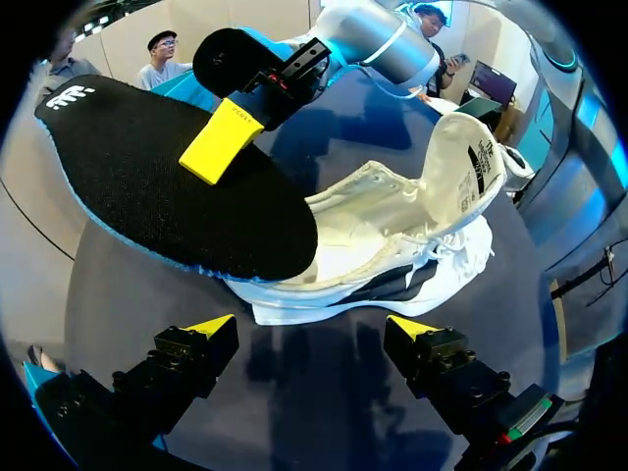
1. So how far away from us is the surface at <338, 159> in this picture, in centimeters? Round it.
approx. 31 centimeters
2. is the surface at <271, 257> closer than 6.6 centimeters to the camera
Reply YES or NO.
NO
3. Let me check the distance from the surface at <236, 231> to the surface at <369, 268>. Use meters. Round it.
approx. 0.07 meters
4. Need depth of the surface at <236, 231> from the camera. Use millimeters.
approx. 83 millimeters
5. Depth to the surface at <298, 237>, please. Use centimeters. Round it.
approx. 11 centimeters
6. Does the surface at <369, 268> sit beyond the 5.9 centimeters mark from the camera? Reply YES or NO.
YES
